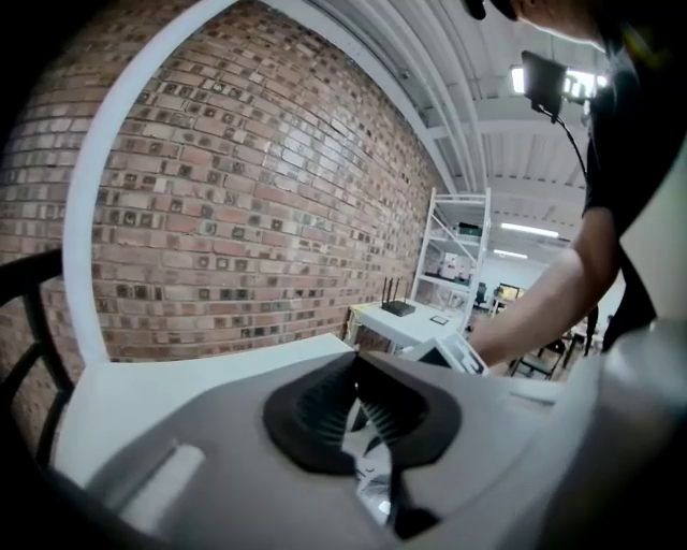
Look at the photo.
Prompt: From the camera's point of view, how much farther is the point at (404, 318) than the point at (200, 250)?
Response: 53.7 cm

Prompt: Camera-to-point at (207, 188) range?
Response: 42.7 cm

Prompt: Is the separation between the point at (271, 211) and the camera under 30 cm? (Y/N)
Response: N

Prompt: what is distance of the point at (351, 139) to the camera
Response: 77.7 cm

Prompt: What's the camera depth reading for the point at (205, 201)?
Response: 43.4 cm

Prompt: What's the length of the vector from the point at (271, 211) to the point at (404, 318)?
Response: 96.2 cm

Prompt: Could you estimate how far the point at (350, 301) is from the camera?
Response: 106.3 cm

